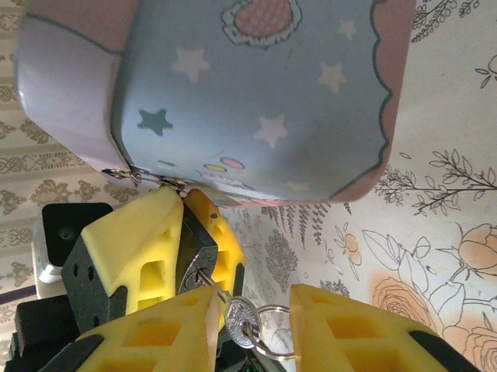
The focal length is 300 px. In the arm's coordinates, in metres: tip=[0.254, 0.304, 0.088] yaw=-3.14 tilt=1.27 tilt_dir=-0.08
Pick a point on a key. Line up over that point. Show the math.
Key: at (242, 319)
Spot straight below the gripper: (440, 255)
Error right in the picture ≈ -0.031 m
Error up in the picture ≈ -0.038 m
Picture right, in the arm's axes = (cos(yaw), sin(yaw)) = (cos(-3.14), sin(-3.14)) = (-1.000, -0.002)
Picture up, in the arm's axes = (-sin(yaw), cos(yaw)) = (0.002, -1.000)
Move = error right × picture right + error up × picture up = -0.031 × (-1.000, -0.002) + (-0.038) × (0.002, -1.000) = (0.031, 0.038) m
Target = tip + move = (0.254, 0.304) + (0.031, 0.038) = (0.285, 0.342) m
Distance to move = √(0.031² + 0.038²) = 0.049 m
Lined up before the move (within 0.02 m)? 0.049 ≥ 0.02, so no
